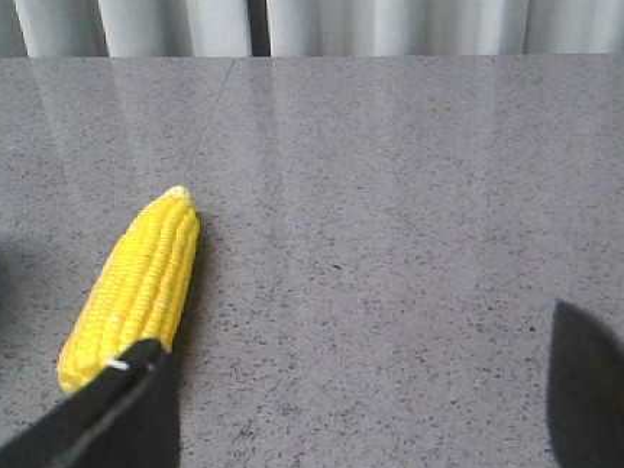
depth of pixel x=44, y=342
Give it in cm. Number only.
41.4

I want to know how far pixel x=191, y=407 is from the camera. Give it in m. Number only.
0.371

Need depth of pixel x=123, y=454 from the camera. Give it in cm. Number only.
9.6

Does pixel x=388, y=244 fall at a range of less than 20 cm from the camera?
no

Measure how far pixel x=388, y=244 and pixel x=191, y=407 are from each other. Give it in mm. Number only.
171

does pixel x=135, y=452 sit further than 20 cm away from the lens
no

